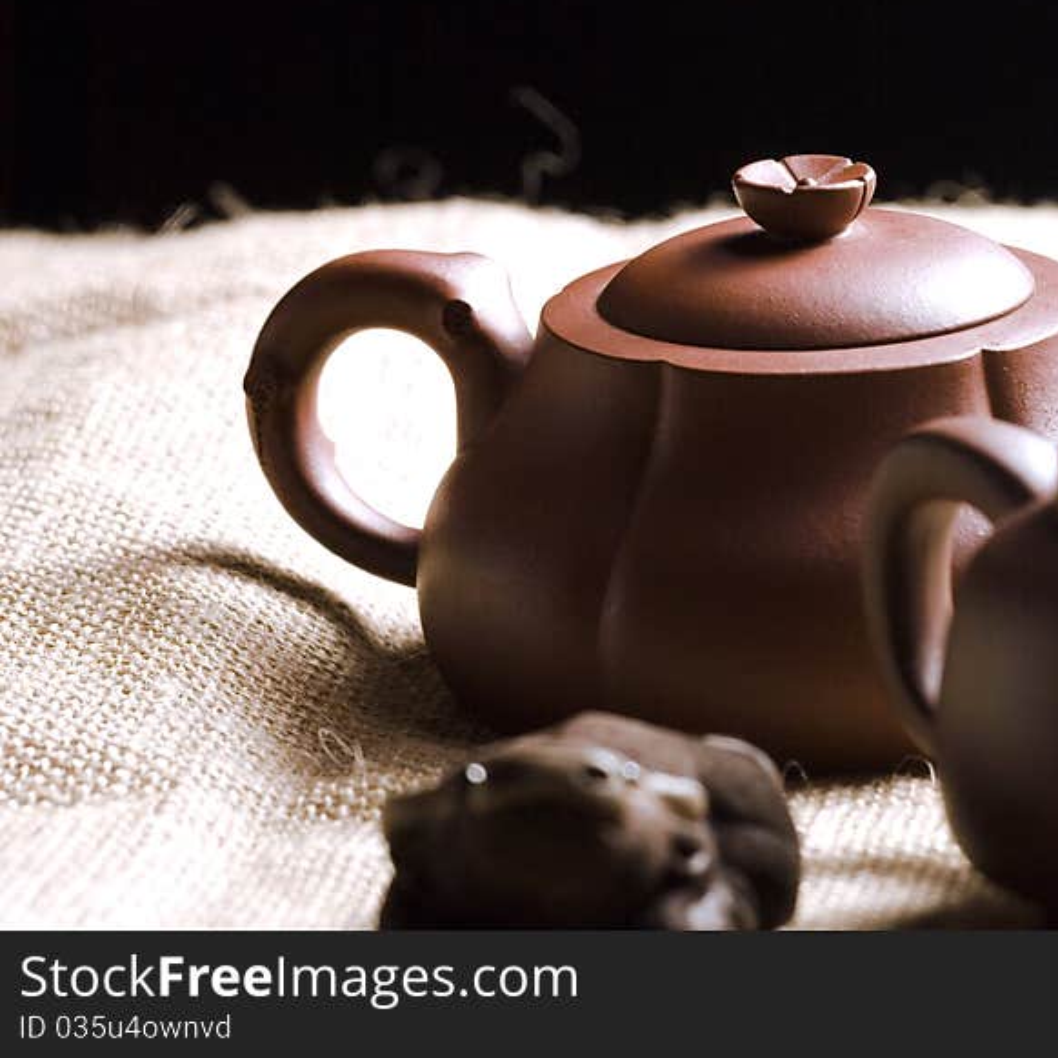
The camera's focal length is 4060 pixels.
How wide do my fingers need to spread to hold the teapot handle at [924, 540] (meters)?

0.024 meters

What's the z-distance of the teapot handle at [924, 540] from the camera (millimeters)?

547 millimeters

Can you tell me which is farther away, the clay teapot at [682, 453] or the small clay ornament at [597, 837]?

The clay teapot

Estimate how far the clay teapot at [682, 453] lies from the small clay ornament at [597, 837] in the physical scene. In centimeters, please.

11.8 centimeters

